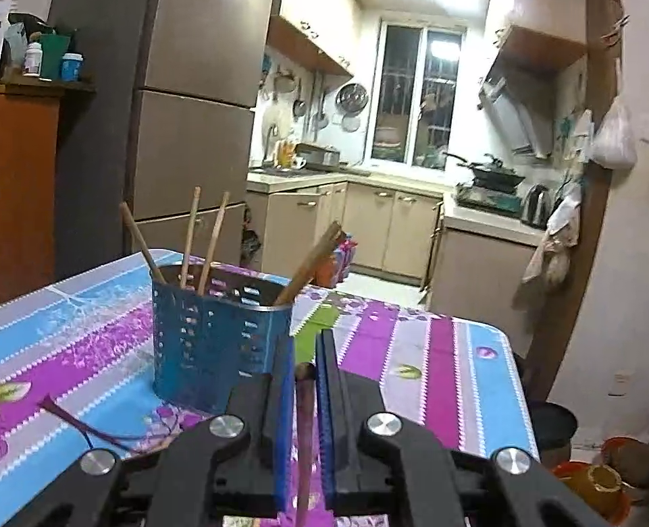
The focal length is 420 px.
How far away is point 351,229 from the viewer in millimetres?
3349

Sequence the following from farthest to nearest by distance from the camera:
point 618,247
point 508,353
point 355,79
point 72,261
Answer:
point 355,79 > point 618,247 > point 72,261 > point 508,353

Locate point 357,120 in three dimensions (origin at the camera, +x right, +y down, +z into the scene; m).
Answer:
(0.302, -1.269, 3.533)

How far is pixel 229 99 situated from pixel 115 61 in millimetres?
411

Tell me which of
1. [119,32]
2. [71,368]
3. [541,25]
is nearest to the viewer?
[71,368]

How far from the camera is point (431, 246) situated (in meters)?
3.17

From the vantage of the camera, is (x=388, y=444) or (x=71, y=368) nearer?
(x=388, y=444)

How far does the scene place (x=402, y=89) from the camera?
349.2 centimetres

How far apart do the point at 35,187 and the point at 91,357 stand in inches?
29.17

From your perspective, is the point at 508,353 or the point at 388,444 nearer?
the point at 388,444

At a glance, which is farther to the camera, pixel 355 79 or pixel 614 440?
pixel 355 79

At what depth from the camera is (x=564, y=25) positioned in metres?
1.34

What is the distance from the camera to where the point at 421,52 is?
131.37 inches

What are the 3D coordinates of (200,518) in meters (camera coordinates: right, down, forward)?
(-0.018, 0.039, 0.052)

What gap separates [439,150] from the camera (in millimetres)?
3546

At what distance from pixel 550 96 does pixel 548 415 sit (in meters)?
1.69

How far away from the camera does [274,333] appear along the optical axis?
0.38m

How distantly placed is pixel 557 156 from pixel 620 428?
4.525 feet

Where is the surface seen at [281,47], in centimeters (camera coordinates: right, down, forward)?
(-29.2, -151.5, 262.4)

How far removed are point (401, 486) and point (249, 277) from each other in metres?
0.38

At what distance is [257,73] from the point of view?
1.36 metres

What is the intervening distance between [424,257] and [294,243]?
141.3 centimetres

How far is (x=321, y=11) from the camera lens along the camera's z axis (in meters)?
2.37
